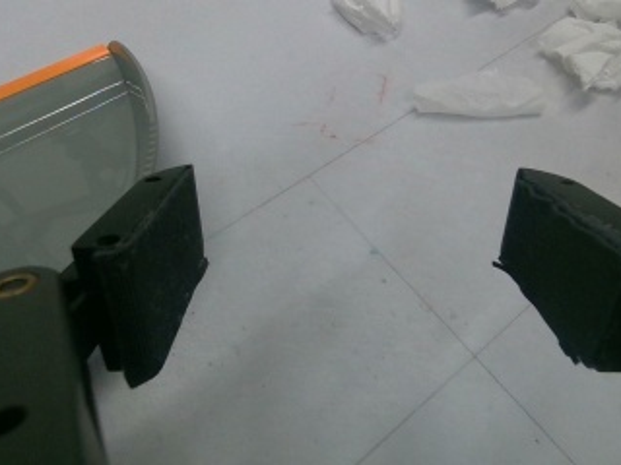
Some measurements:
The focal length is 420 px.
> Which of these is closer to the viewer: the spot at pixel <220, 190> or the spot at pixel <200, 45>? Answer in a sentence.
The spot at pixel <220, 190> is closer to the camera.
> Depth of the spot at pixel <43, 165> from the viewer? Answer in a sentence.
That's 18.3 cm.
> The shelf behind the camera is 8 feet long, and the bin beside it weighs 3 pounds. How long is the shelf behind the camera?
The shelf is 8 feet long.
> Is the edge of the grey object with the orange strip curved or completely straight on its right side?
Its right side is curved.
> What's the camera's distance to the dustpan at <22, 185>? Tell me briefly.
Approximately 17.9 cm.
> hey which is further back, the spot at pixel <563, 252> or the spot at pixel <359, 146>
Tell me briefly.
Looks like the spot at pixel <359, 146>.
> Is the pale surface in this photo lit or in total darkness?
Lit
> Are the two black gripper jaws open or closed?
The gripper jaws are open.
